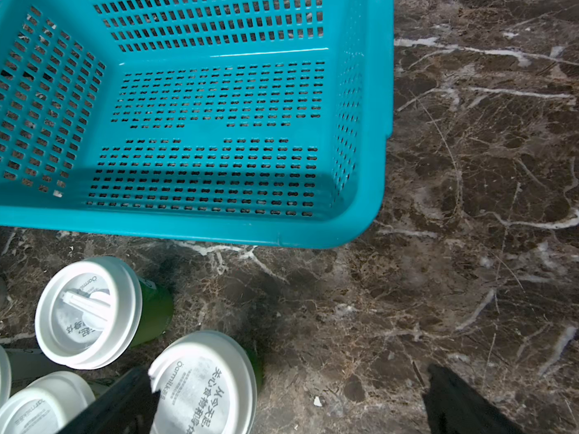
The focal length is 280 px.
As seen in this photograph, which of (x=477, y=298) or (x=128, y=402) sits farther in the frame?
(x=477, y=298)

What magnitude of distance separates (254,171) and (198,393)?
183 millimetres

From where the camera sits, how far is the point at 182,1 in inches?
11.30

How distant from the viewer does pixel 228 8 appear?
29.2cm

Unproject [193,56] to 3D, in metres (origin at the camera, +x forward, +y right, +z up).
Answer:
(0.334, -0.116, 0.180)

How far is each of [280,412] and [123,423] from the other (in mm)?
172

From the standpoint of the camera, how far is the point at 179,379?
0.17 metres

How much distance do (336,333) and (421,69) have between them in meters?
0.26

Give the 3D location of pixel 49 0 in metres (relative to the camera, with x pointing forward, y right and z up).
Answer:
(0.287, -0.250, 0.211)

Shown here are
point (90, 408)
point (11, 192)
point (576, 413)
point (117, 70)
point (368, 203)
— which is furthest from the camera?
point (117, 70)

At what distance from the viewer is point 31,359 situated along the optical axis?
22.4 centimetres

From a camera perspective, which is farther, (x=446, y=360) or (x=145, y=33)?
(x=145, y=33)

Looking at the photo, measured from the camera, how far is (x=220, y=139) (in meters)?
0.30

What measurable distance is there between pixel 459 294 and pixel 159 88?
0.37 metres

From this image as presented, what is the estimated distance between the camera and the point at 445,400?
0.267ft

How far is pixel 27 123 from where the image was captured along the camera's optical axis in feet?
1.05

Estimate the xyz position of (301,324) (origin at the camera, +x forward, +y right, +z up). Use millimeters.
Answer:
(234, 10, -85)

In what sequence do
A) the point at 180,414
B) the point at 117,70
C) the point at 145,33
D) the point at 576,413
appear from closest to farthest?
the point at 180,414
the point at 576,413
the point at 145,33
the point at 117,70

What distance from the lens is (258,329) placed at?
238 mm

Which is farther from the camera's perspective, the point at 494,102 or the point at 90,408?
the point at 494,102

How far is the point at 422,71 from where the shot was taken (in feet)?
0.93

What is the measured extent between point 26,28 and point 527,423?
536mm

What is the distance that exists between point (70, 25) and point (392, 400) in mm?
468
